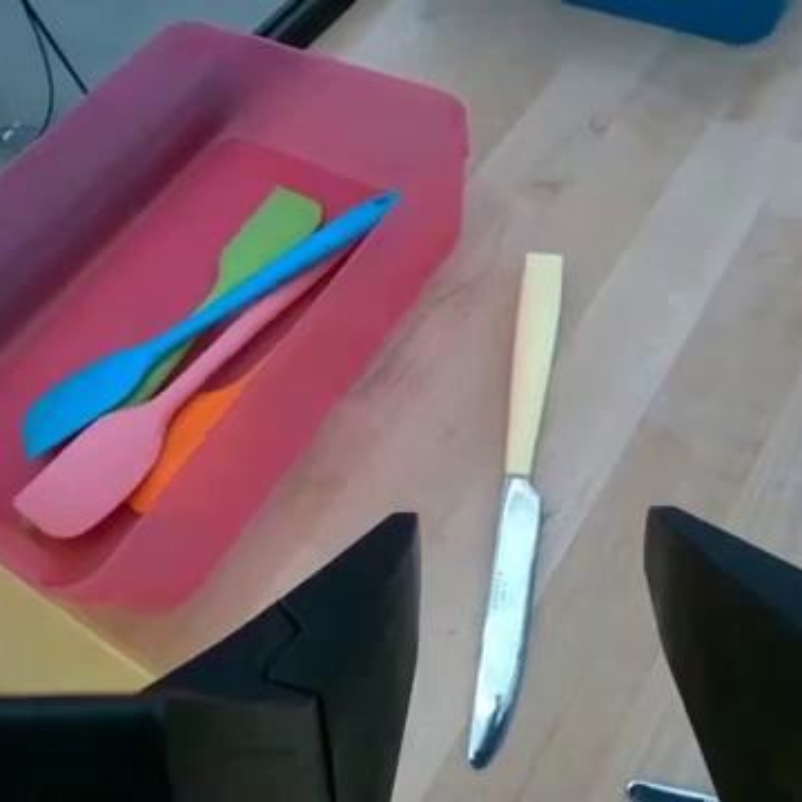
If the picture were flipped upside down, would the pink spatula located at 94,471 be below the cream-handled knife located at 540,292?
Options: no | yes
no
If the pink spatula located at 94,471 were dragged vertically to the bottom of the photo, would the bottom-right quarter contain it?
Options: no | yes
no
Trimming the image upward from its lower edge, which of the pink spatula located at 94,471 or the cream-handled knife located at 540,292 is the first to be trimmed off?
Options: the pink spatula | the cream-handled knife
the pink spatula
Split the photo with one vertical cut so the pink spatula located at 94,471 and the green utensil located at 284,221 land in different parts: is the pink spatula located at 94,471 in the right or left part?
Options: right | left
left
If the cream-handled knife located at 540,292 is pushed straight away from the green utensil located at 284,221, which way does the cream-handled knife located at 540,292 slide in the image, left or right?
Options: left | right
right
